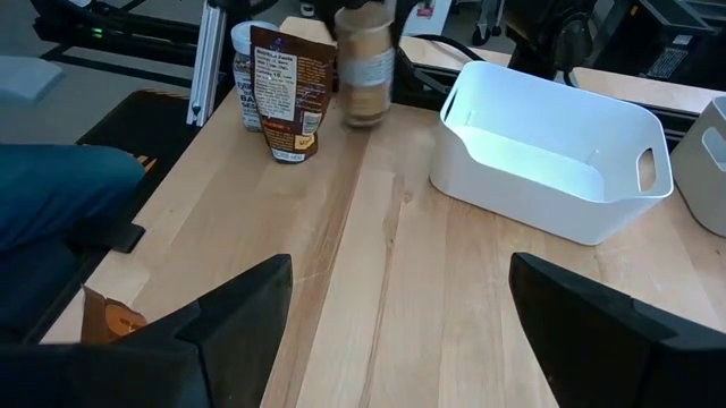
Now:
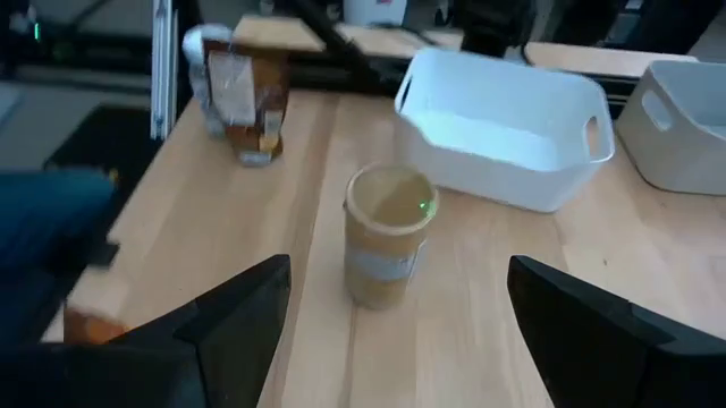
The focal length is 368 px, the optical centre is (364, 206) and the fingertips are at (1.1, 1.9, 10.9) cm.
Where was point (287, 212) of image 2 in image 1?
[316, 213]
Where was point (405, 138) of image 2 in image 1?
[446, 152]
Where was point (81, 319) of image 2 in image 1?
[102, 302]
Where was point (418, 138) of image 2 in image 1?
[459, 153]
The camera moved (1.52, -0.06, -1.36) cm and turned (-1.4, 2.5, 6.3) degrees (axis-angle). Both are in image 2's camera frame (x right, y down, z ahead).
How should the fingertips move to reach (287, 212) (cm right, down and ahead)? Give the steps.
Same point in image 1: (316, 213)
Lens distortion: small
Corrected for the turn = (316, 213) rotated by (1.4, -2.5, -6.3) degrees = (300, 210)
Shift in x = 300 - 287 = 13 px
Pixels from centre = 300 - 364 = -64 px
Depth = (focal length * move right - pixels from centre * move ahead) / shift = (368 * 1.52 - (-64) * (-1.36)) / 13 = (559.36 - 87.04) / 13 = 472.32 / 13 = 36.3 cm
Right of the camera = (x - centre x) * depth / focal length = (287 - 364) * 36.3 / 368 = -7.6 cm
Down from the camera = (y - centre y) * depth / focal length = (212 - 206) * 36.3 / 368 = 0.6 cm
From the fingertips = (right, down, depth) - fingertips = (-7.6, 0.6, 36.3) - (1.1, 1.9, 10.9) = (-8.7, -1.3, 25.4) cm
Between the fingers? no
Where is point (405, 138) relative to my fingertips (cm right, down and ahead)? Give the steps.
Same point in image 1: (446, 152)
Lens distortion: small
Corrected for the turn = (446, 152) rotated by (1.4, -2.5, -6.3) degrees = (423, 136)
Shift in x = 423 - 405 = 18 px
Pixels from centre = 423 - 364 = 59 px
Depth = (focal length * move right - pixels from centre * move ahead) / shift = (368 * 1.52 - 59 * (-1.36)) / 18 = (559.36 - (-80.24)) / 18 = 639.6 / 18 = 35.5 cm
Right of the camera = (x - centre x) * depth / focal length = (405 - 364) * 35.5 / 368 = 4.0 cm
Down from the camera = (y - centre y) * depth / focal length = (138 - 206) * 35.5 / 368 = -6.6 cm
From the fingertips = (right, down, depth) - fingertips = (4.0, -6.6, 35.5) - (1.1, 1.9, 10.9) = (2.9, -8.5, 24.6) cm
Between the fingers? no
